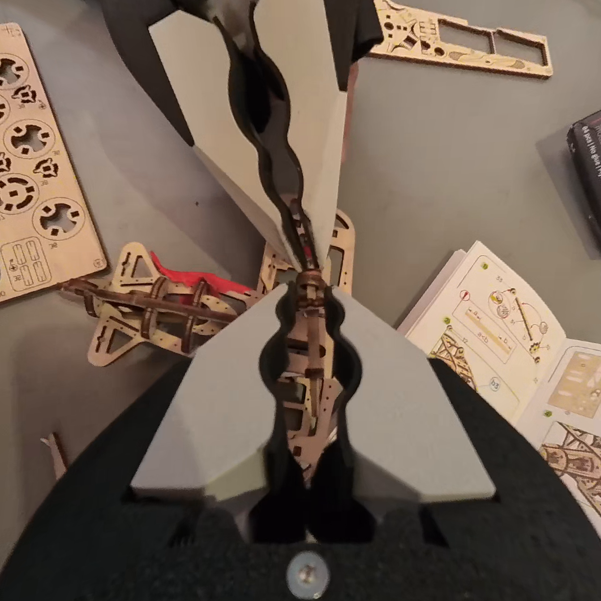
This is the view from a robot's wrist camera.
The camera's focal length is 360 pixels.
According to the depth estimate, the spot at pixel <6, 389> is 177 mm from the camera.
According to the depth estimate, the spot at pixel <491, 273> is 210 mm from the camera.
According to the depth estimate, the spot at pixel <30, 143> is 217 mm from the camera.
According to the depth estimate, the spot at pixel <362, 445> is 70 mm from the camera.
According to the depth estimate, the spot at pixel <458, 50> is 279 mm from the camera.
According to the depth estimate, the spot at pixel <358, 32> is 145 mm from the camera.
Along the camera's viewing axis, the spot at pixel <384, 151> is 249 mm out.
